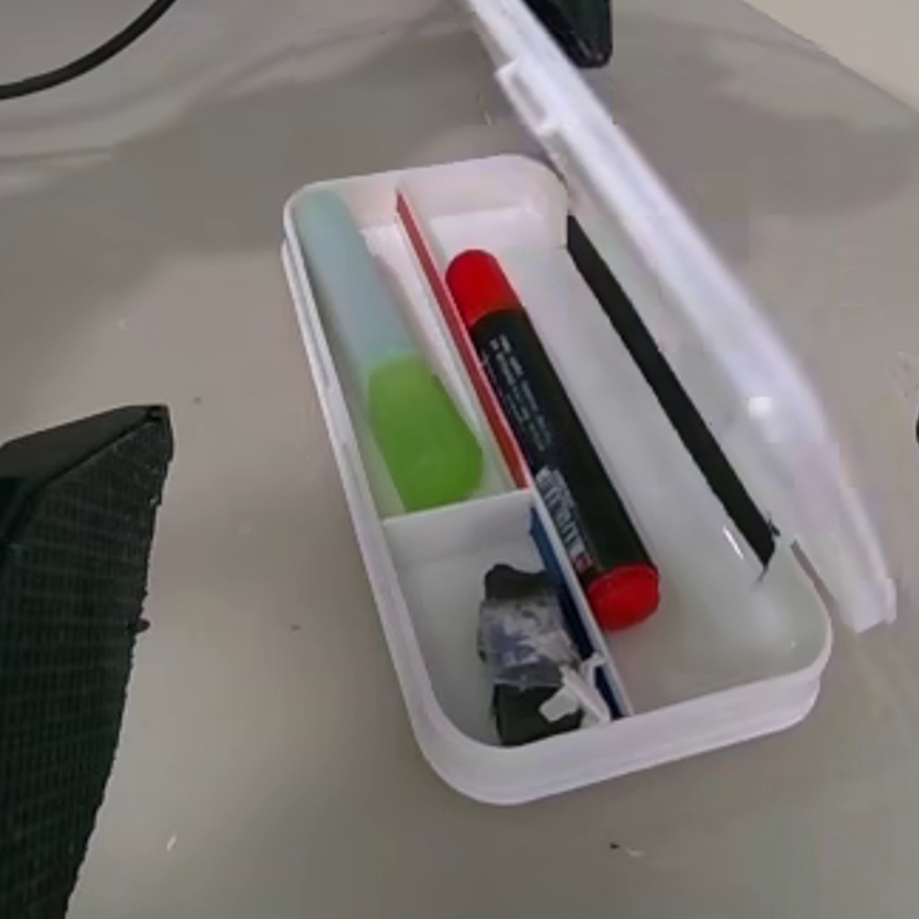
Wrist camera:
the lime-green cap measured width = 2.2 centimeters.
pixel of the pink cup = Not in the image.
